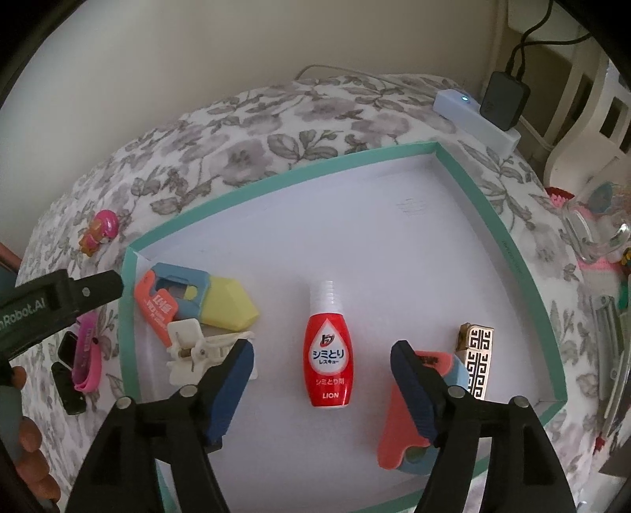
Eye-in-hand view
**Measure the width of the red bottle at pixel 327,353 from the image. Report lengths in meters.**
0.026 m

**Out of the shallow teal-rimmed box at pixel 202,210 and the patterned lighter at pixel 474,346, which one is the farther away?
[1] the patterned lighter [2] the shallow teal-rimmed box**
2

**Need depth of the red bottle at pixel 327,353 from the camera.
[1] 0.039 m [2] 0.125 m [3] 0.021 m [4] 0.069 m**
2

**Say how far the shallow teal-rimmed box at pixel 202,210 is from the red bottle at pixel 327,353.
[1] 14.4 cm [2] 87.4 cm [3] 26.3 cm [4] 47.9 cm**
1

